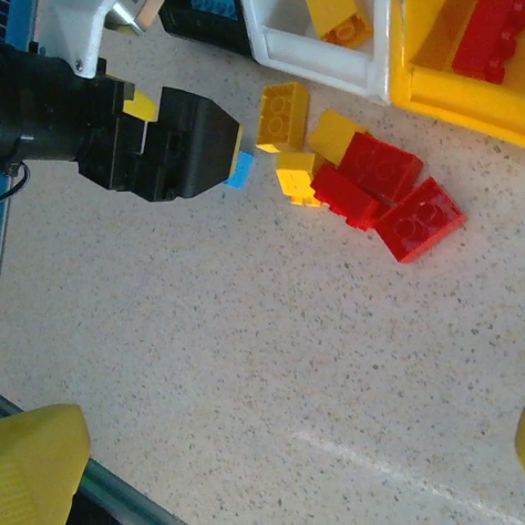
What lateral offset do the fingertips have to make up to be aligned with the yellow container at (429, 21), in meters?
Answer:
right 0.074 meters
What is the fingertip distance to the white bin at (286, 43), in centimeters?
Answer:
approx. 28.2 centimeters
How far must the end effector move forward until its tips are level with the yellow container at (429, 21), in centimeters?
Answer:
approx. 21.2 centimeters
